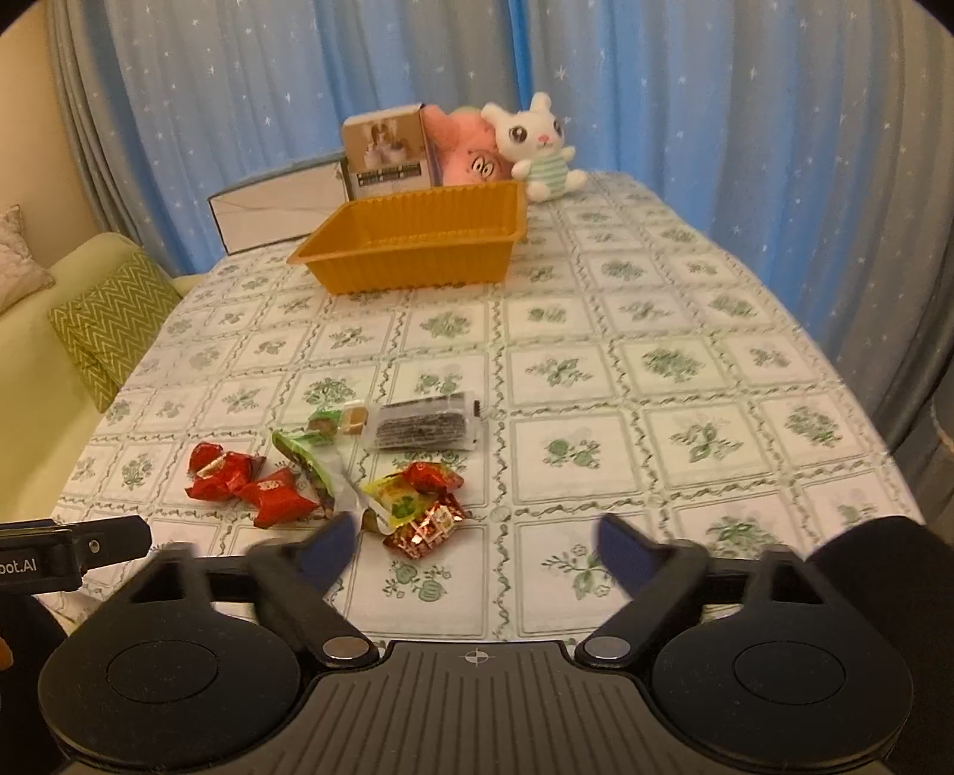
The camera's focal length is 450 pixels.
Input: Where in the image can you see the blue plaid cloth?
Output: not in view
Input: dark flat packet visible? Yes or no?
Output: yes
